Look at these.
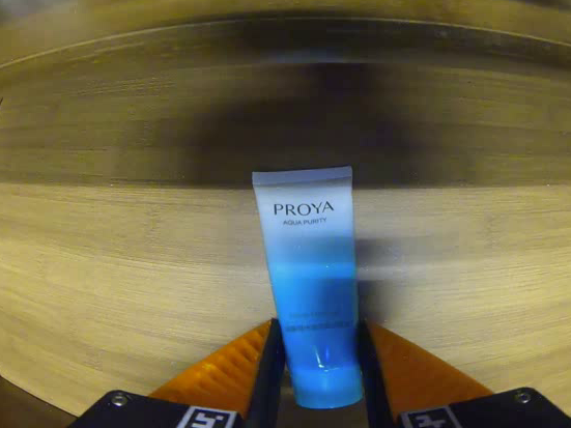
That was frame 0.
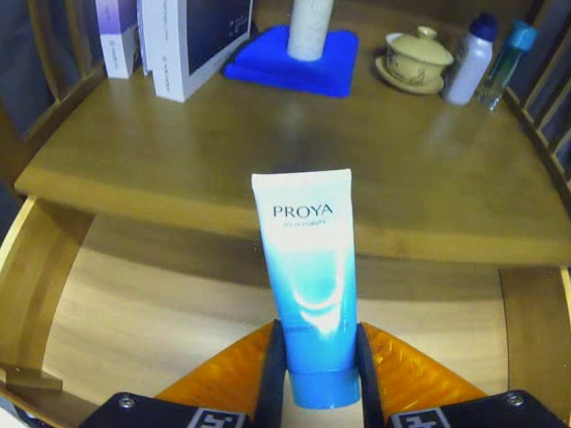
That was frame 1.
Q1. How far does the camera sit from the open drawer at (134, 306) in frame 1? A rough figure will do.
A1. 27 cm

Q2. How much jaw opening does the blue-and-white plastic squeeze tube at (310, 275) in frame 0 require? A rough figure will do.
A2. 3 cm

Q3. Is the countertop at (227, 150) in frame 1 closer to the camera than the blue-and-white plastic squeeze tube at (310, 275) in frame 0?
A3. no

